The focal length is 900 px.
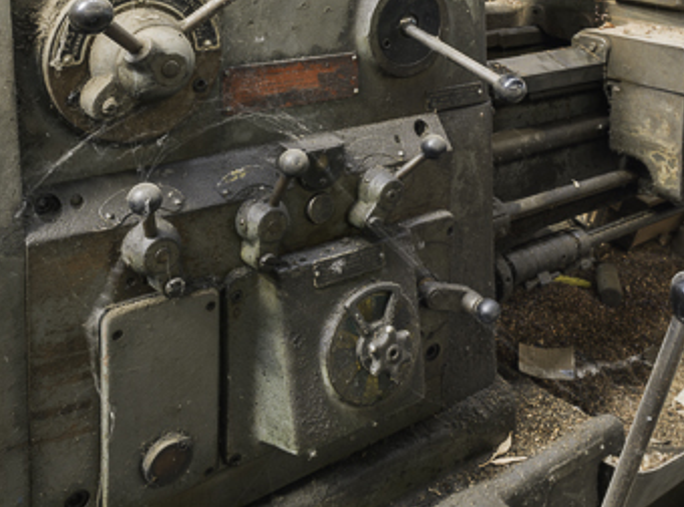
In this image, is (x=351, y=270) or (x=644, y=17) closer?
(x=351, y=270)

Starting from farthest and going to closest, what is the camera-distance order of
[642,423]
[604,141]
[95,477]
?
[604,141], [95,477], [642,423]

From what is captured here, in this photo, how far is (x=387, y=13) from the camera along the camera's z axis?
115cm

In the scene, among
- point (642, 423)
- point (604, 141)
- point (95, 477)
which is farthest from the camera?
point (604, 141)

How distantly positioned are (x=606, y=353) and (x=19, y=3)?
1397 millimetres

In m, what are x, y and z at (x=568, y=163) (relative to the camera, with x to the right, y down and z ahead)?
(0.46, -0.18, 1.80)

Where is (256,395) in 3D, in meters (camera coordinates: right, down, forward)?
(-0.10, 0.17, 1.15)

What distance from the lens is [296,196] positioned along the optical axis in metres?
1.11

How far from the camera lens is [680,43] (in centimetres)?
165

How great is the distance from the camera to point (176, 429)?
108 centimetres

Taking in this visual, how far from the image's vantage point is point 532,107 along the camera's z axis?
1708 mm

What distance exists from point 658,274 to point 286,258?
1.33 m

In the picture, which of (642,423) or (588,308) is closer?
(642,423)

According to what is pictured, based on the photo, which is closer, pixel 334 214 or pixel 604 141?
pixel 334 214

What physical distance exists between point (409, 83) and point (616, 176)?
76 centimetres

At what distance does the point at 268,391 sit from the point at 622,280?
4.09ft

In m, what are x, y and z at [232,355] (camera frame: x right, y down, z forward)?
(-0.13, 0.12, 1.11)

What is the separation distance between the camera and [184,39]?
36.4 inches

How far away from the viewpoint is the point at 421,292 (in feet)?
4.05

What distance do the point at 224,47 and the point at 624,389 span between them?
1142 millimetres

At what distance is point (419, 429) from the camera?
136 cm

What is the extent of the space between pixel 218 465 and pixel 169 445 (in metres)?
0.09

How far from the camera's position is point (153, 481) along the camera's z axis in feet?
3.54
